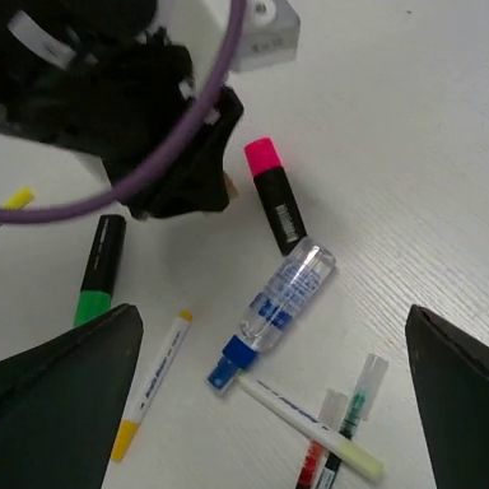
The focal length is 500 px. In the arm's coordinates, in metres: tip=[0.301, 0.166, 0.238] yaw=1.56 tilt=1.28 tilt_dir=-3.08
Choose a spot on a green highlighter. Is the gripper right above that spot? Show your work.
Green highlighter: at (108, 241)
Spot straight below the gripper: (354, 402)
Offset right in the image ≈ -0.205 m
Offset up in the image ≈ 0.136 m
Image right, in the arm's axes = (cos(yaw), sin(yaw)) = (cos(1.56), sin(1.56)) = (0.011, 1.000)
Image up, in the arm's axes = (-sin(yaw), cos(yaw)) = (-1.000, 0.011)
Move = offset right · image right + offset up · image up = -0.205 · (0.011, 1.000) + 0.136 · (-1.000, 0.011) = (-0.138, -0.204) m
Target = tip + move = (0.301, 0.166) + (-0.138, -0.204) = (0.163, -0.038) m
Length of the move = √((-0.138)² + (-0.204)²) = 0.246 m
Lined up (within 0.02 m)? 0.246 ≥ 0.02, so no
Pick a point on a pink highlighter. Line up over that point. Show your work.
Pink highlighter: at (273, 185)
Spot straight below the gripper: (354, 402)
Offset right in the image ≈ -0.058 m
Offset up in the image ≈ 0.171 m
Image right, in the arm's axes = (cos(yaw), sin(yaw)) = (cos(1.56), sin(1.56)) = (0.011, 1.000)
Image up, in the arm's axes = (-sin(yaw), cos(yaw)) = (-1.000, 0.011)
Move = offset right · image right + offset up · image up = -0.058 · (0.011, 1.000) + 0.171 · (-1.000, 0.011) = (-0.172, -0.056) m
Target = tip + move = (0.301, 0.166) + (-0.172, -0.056) = (0.129, 0.110) m
Length of the move = √((-0.172)² + (-0.056)²) = 0.181 m
Already lined up (within 0.02 m)? 0.181 ≥ 0.02, so no
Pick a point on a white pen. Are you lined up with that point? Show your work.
White pen: at (139, 404)
Spot straight below the gripper: (354, 402)
Offset right in the image ≈ -0.163 m
Offset up in the image ≈ 0.000 m
Image right, in the arm's axes = (cos(yaw), sin(yaw)) = (cos(1.56), sin(1.56)) = (0.011, 1.000)
Image up, in the arm's axes = (-sin(yaw), cos(yaw)) = (-1.000, 0.011)
Move = offset right · image right + offset up · image up = -0.163 · (0.011, 1.000) + 0.000 · (-1.000, 0.011) = (-0.002, -0.163) m
Target = tip + move = (0.301, 0.166) + (-0.002, -0.163) = (0.299, 0.003) m
Length of the move = √((-0.002)² + (-0.163)²) = 0.163 m
Lined up (within 0.02 m)? 0.163 ≥ 0.02, so no
